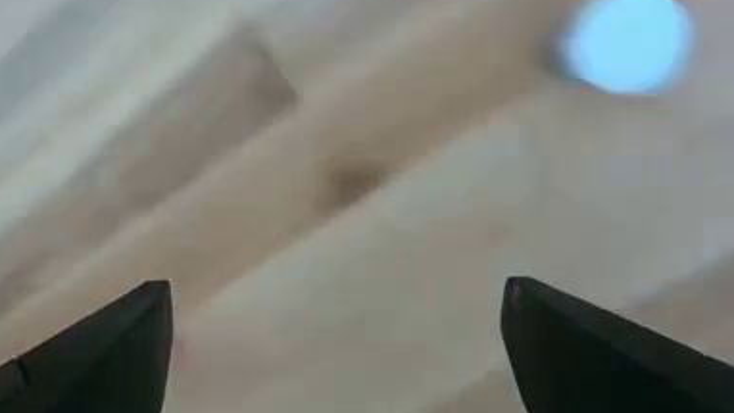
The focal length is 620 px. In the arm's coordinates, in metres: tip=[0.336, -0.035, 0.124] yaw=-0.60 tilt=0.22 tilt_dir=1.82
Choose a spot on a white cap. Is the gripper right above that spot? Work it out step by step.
White cap: pixel (625, 47)
Spot straight below the gripper: (365, 180)
Gap right in the picture ≈ 0.069 m
Gap up in the picture ≈ 0.047 m
Picture right, in the arm's axes = (cos(yaw), sin(yaw)) = (cos(-0.60), sin(-0.60)) = (0.825, -0.565)
Picture up, in the arm's axes = (-sin(yaw), cos(yaw)) = (0.565, 0.825)
Move = gap right × picture right + gap up × picture up = 0.069 × (0.825, -0.565) + 0.047 × (0.565, 0.825) = (0.083, 0.000) m
Target = tip + move = (0.336, -0.035) + (0.083, 0.000) = (0.419, -0.035) m
Distance to move = √(0.083² + 0.000²) = 0.083 m
Lined up (within 0.02 m)? 0.083 ≥ 0.02, so no
